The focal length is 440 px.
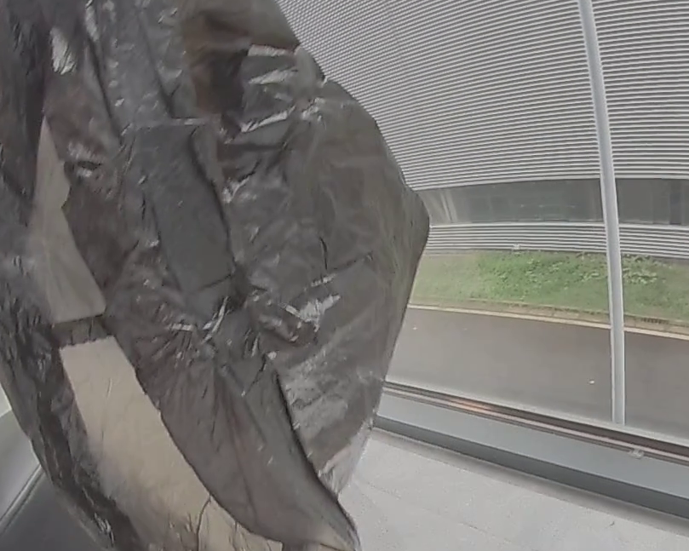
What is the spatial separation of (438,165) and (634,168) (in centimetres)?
25.3

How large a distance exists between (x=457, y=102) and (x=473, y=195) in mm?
119

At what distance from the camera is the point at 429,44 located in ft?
1.715

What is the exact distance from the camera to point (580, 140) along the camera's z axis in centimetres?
44.5

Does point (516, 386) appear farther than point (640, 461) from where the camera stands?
Yes

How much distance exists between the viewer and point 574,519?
504mm

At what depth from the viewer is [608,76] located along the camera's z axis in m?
0.395

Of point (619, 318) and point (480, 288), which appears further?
point (480, 288)

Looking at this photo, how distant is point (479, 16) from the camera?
0.464 metres

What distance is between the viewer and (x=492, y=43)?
0.468 m

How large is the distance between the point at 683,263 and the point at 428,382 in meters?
0.528

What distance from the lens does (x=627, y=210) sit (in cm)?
43.6

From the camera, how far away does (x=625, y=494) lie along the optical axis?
0.484m

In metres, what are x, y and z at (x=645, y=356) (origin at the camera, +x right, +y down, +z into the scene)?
(0.385, 0.086, 0.483)

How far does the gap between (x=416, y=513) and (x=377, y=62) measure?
2.181 feet

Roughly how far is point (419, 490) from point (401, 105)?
59.2cm

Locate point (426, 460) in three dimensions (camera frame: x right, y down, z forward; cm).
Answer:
(13.9, 32.7, 73.9)

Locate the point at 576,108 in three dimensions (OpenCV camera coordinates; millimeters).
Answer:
(230, -190, 434)

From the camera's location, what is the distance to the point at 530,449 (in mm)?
609

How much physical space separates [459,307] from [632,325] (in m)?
0.272

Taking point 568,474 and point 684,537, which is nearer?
point 684,537
